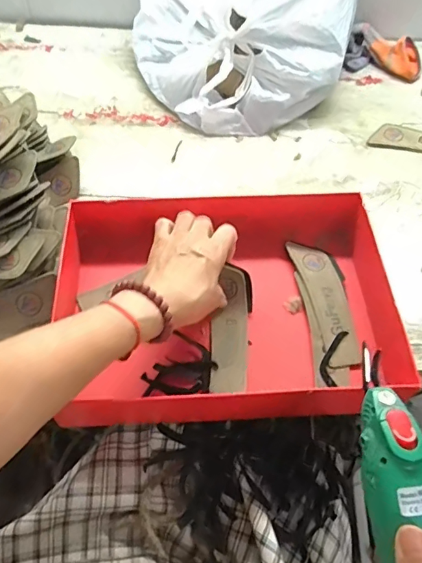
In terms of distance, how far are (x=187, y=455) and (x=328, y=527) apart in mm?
168

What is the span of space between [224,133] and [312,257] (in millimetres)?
249

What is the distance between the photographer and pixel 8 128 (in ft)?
1.865

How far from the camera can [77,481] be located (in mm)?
398

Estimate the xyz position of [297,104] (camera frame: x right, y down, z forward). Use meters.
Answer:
(0.124, -0.252, 0.687)

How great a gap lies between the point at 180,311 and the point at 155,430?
127mm

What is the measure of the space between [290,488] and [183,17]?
62.2cm

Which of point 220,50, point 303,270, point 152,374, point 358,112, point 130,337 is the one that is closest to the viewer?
point 130,337

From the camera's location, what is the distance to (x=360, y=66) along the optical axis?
0.786 m

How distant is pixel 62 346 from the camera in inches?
12.91

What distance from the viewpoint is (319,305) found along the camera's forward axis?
506mm

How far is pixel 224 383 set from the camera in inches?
17.77

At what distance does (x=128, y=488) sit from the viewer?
405 mm

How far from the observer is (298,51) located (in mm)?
649

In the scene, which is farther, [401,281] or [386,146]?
[386,146]

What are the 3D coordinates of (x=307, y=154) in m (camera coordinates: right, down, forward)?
(0.135, -0.177, 0.666)

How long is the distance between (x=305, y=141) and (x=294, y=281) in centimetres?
25.4

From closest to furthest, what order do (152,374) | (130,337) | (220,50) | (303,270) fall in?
(130,337), (152,374), (303,270), (220,50)

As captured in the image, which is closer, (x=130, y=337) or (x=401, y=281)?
(x=130, y=337)

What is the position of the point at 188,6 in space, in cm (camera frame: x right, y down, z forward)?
(-3.2, -38.0, 67.1)

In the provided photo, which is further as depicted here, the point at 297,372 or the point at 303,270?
the point at 303,270

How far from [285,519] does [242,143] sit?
0.487 m

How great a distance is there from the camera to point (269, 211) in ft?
1.771
